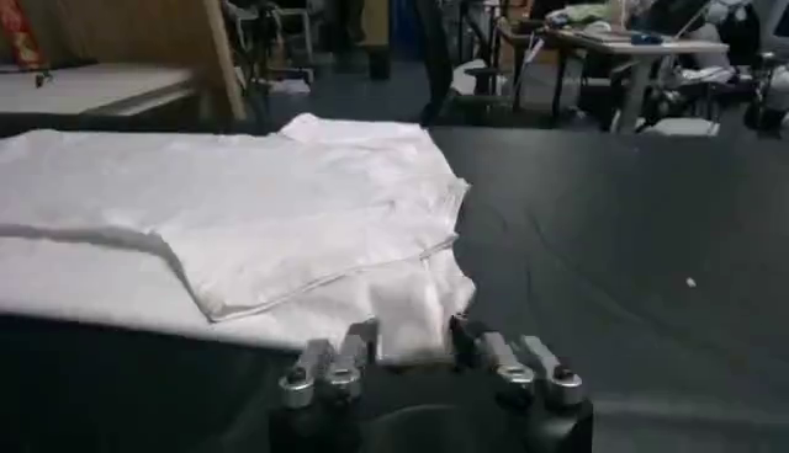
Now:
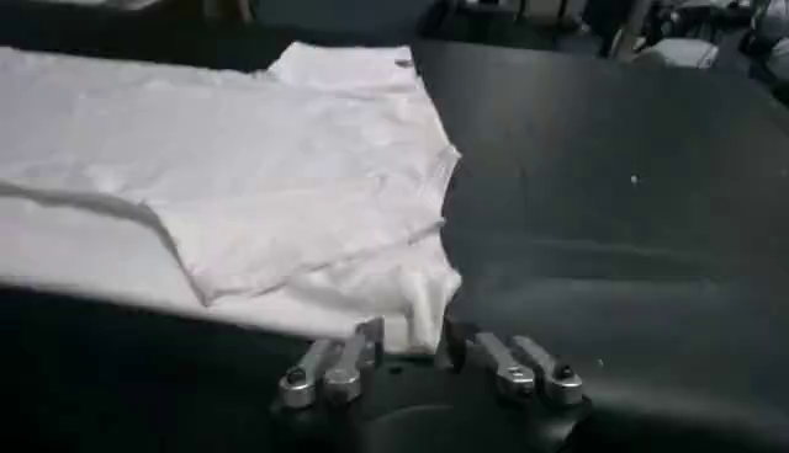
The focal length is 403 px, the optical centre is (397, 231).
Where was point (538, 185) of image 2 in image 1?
[553, 297]
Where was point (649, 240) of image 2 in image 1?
[754, 388]
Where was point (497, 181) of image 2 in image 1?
[493, 295]
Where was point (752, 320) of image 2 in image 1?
out of view
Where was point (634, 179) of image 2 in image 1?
[693, 278]
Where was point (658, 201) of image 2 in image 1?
[743, 313]
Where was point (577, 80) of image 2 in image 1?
[586, 156]
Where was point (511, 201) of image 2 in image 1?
[515, 326]
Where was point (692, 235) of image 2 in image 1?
out of view
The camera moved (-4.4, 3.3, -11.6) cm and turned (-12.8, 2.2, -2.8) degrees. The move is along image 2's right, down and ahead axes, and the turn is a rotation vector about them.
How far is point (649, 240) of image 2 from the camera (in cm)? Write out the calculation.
In image 1: (754, 388)
Lens distortion: small
Corrected for the turn = (754, 388) rotated by (12.8, -2.2, 2.8) degrees = (702, 303)
Disparity in y = 303 - 240 = 63 px
Pixels from centre = 303 - 231 = 72 px
Depth = (focal length * move down - pixels from centre * move ahead) / disparity = (403 * 3.3 - 72 * (-11.6)) / 63 = (1329.9 - (-835.2)) / 63 = 2165.1 / 63 = 34.4 cm
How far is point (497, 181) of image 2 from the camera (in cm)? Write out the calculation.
In image 1: (493, 295)
Lens distortion: small
Corrected for the turn = (493, 295) rotated by (12.8, -2.2, 2.8) degrees = (475, 208)
Disparity in y = 208 - 181 = 27 px
Pixels from centre = 208 - 231 = -23 px
Depth = (focal length * move down - pixels from centre * move ahead) / disparity = (403 * 3.3 - (-23) * (-11.6)) / 27 = (1329.9 - 266.8) / 27 = 1063.1 / 27 = 39.4 cm
